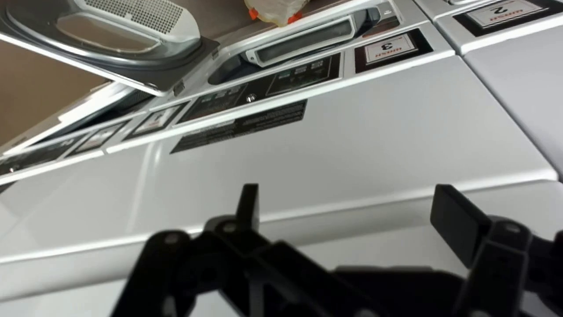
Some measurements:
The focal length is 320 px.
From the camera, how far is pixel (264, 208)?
31.9 cm
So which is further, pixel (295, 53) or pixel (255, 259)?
pixel (295, 53)
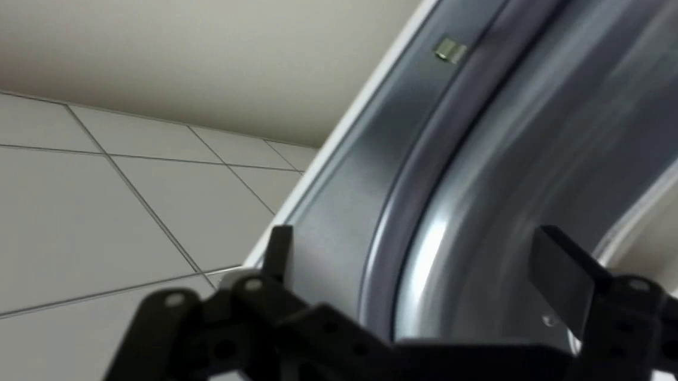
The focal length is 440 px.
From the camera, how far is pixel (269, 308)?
10.5 cm
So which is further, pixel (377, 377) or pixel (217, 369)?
pixel (217, 369)
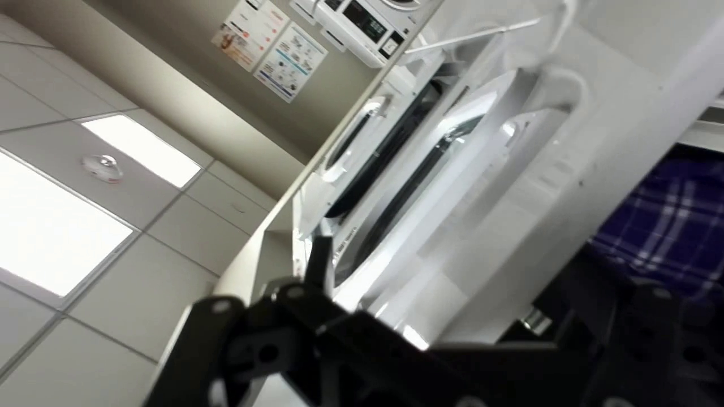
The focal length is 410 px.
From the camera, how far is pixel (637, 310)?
10.6 cm
